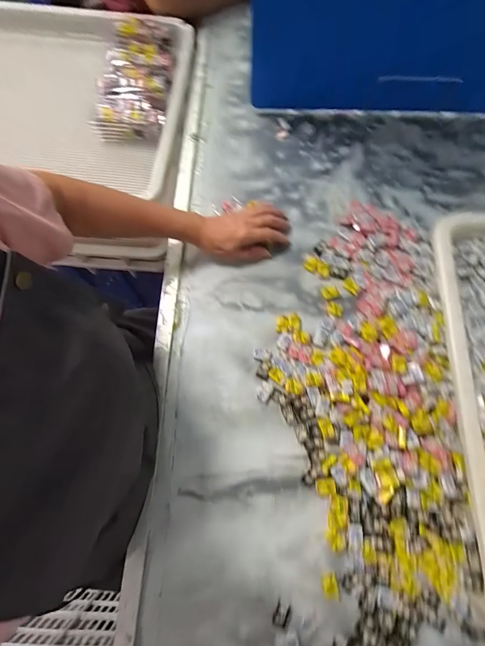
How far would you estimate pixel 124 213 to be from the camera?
484 millimetres

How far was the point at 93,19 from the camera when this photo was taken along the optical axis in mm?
732

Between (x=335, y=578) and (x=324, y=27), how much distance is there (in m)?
0.681

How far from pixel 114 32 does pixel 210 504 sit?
0.977 m

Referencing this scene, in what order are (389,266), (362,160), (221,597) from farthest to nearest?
1. (362,160)
2. (389,266)
3. (221,597)

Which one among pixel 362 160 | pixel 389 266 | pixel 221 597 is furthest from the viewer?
pixel 362 160

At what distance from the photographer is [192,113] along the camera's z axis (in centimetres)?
66.8

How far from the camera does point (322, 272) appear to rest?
1.776 ft

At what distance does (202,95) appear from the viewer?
0.702 meters

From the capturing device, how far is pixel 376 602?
392mm

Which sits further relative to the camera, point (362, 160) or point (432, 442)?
point (362, 160)

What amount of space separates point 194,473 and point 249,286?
0.298 m

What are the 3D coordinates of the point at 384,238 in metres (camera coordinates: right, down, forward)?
(0.245, -0.146, 0.546)

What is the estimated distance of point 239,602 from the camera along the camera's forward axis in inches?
15.98

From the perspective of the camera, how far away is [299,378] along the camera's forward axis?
48.6cm

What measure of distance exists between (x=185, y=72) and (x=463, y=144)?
0.622 metres

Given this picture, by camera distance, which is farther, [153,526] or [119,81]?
[119,81]

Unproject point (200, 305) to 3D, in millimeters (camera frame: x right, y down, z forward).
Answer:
(-69, -28, 531)

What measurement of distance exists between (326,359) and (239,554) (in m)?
0.290

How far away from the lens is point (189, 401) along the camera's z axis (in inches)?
18.92

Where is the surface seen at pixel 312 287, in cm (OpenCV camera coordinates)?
(11.7, -6.0, 53.7)

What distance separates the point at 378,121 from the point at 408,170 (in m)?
0.129

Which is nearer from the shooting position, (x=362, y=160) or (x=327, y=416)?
(x=327, y=416)
